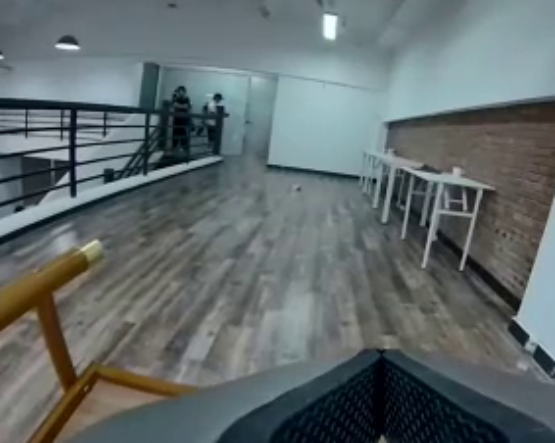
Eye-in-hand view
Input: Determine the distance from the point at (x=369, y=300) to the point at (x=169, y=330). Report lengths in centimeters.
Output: Just about 110.6 centimeters.
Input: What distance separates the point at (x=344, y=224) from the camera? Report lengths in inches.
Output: That's 123.5 inches.
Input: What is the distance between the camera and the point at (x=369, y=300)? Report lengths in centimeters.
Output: The depth is 172.1 centimeters.
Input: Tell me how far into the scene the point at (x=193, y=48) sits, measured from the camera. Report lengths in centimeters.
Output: Its depth is about 509.8 centimeters.
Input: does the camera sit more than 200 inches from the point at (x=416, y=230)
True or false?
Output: False
